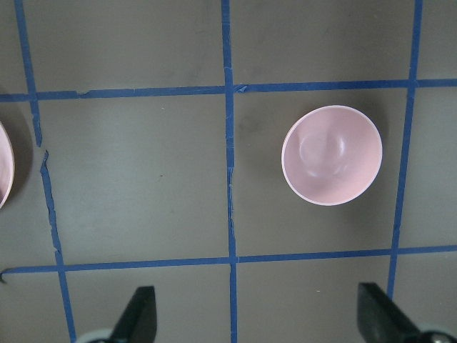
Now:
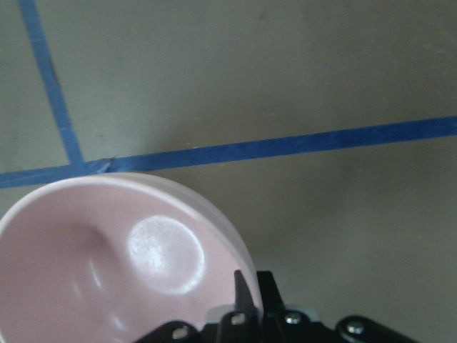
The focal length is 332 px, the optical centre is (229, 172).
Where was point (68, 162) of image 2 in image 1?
[224, 84]
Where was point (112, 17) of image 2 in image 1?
[263, 20]
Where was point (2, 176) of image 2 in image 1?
[185, 88]
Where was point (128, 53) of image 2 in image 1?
[267, 36]
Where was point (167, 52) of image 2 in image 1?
[284, 39]
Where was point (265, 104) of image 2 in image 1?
[322, 67]
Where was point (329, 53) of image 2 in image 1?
[349, 49]
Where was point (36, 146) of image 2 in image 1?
[209, 74]
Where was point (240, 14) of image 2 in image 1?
[318, 28]
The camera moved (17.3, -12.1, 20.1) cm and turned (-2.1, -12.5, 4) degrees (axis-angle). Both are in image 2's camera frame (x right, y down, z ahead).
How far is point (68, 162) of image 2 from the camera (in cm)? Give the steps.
Same point in image 1: (224, 84)
Lens distortion: small
Corrected for the turn = (224, 84) rotated by (2.1, 12.5, -4) degrees = (291, 67)
Disparity in x = 291 - 68 = 223 px
Pixels from centre = 291 - 229 = 62 px
Depth = (focal length * move right - pixels from centre * move ahead) / disparity = (332 * 17.3 - 62 * 20.1) / 223 = (5743.6 - 1246.2) / 223 = 4497.4 / 223 = 20.2 cm
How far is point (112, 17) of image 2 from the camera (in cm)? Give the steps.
Same point in image 1: (263, 20)
Lens distortion: small
Corrected for the turn = (263, 20) rotated by (2.1, 12.5, -4) degrees = (328, -7)
Disparity in x = 328 - 112 = 216 px
Pixels from centre = 328 - 229 = 99 px
Depth = (focal length * move right - pixels from centre * move ahead) / disparity = (332 * 17.3 - 99 * 20.1) / 216 = (5743.6 - 1989.9) / 216 = 3753.7 / 216 = 17.4 cm
